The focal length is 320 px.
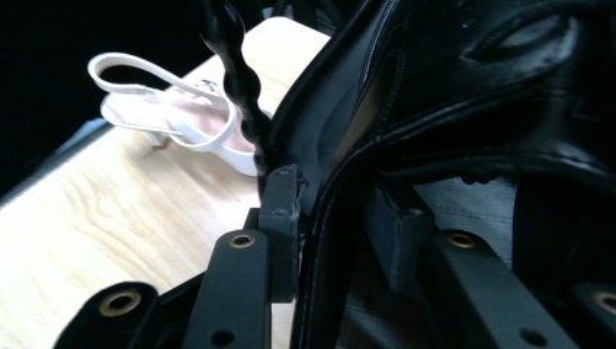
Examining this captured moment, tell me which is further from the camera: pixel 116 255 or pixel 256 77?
pixel 116 255

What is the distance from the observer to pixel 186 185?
1.069 ft

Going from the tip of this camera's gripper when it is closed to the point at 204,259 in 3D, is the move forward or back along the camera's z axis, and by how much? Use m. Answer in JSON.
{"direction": "forward", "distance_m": 0.169}

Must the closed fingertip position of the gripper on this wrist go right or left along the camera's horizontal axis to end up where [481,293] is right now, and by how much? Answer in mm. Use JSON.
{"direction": "right", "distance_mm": 22}

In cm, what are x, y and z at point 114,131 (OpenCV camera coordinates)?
(-23.2, -5.1, 37.7)

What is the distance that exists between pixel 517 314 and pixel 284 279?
0.166ft

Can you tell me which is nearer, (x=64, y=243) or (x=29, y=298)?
(x=29, y=298)

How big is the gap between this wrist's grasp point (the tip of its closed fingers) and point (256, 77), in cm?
6.3

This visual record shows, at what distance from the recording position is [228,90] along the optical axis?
135 mm

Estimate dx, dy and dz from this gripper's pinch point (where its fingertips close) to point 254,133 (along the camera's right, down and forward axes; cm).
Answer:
(-3.5, -2.7, 4.8)

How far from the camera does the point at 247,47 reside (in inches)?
17.37

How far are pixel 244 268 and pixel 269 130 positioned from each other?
0.114m

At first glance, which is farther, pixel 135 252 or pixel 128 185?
pixel 128 185

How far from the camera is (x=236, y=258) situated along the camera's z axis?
2.62 inches

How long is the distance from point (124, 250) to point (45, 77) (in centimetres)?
50.1

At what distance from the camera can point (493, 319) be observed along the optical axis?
5.0 centimetres

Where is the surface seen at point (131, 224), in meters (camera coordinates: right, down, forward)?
(-0.172, 0.050, 0.308)

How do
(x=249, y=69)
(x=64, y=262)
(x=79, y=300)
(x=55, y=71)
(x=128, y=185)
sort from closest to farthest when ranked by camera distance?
(x=249, y=69) < (x=79, y=300) < (x=64, y=262) < (x=128, y=185) < (x=55, y=71)

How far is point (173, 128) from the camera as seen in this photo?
0.299 metres

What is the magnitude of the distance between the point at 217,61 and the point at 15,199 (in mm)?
279

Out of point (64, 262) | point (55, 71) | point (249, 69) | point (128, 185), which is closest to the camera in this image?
point (249, 69)

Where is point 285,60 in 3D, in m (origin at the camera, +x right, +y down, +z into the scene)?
(-0.029, -0.150, 0.418)

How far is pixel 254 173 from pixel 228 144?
0.038m

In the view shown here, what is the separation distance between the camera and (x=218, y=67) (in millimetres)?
423

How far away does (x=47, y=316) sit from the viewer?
0.880ft

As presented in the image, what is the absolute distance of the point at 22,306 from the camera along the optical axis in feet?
0.903

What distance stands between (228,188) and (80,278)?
15.3cm
